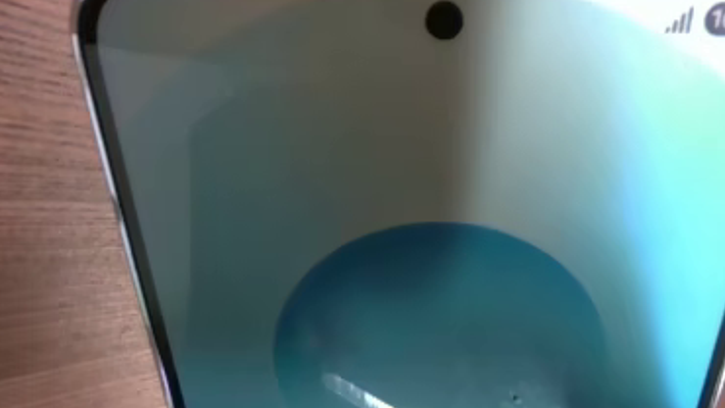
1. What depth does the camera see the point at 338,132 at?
71 millimetres
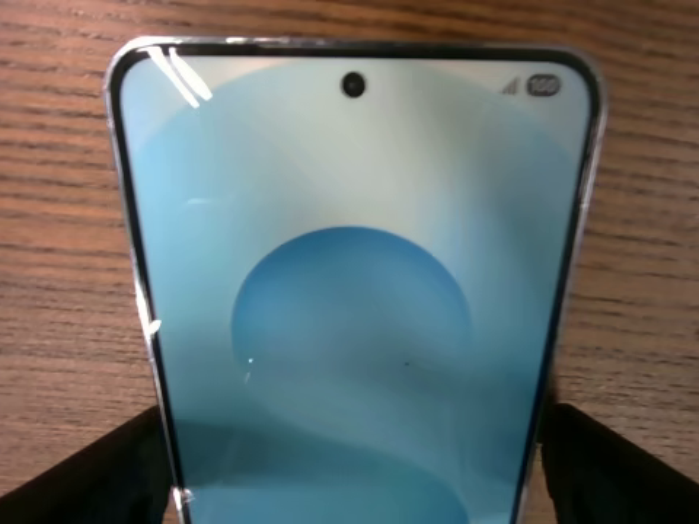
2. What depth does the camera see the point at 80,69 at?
75 millimetres
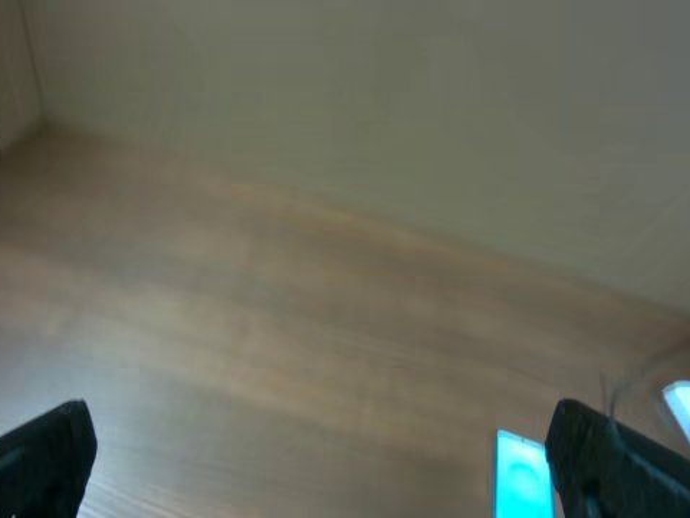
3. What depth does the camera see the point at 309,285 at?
678 millimetres
